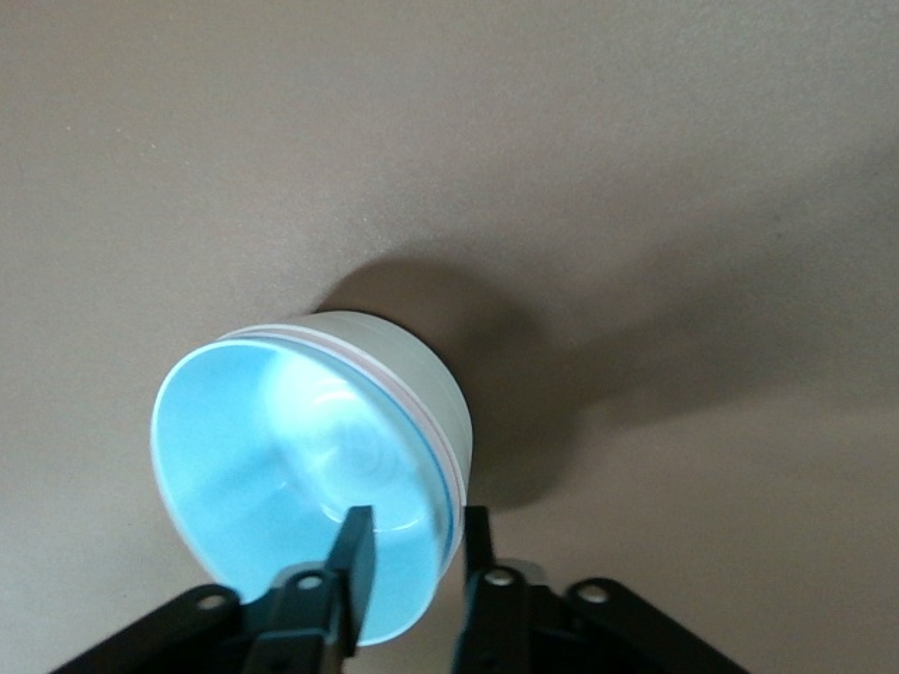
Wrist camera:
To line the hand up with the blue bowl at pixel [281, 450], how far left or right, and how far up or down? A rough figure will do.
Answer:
2 inches to the left, then 0 inches up
